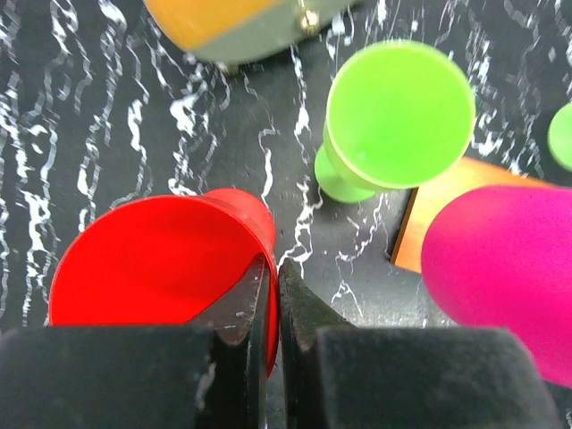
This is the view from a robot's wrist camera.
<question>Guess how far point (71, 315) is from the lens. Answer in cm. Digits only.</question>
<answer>13</answer>
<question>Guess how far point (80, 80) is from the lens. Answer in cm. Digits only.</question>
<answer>37</answer>
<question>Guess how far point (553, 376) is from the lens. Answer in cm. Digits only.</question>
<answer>12</answer>
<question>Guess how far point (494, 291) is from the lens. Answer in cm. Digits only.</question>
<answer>13</answer>
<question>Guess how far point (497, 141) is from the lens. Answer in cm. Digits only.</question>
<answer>35</answer>
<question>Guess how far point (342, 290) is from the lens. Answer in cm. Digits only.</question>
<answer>35</answer>
